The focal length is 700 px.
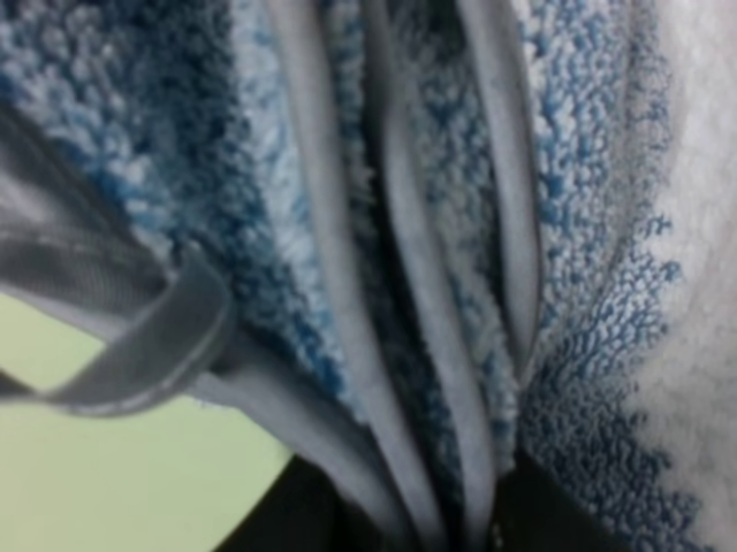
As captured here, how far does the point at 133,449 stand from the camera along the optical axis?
239mm

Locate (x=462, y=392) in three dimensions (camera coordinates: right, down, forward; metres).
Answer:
(0.012, 0.014, 0.089)

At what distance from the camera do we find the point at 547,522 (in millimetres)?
83

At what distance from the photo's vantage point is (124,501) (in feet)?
0.79

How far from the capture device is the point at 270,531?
8.4 cm

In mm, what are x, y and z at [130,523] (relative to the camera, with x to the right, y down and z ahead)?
(-81, 82, 242)

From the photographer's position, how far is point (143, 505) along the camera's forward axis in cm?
24.1

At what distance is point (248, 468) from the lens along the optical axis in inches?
9.28

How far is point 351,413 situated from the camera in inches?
3.56

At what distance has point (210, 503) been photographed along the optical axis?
23.9 cm

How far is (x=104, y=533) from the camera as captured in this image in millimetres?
244

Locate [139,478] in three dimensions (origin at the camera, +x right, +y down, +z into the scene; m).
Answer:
(-0.077, 0.066, 0.240)
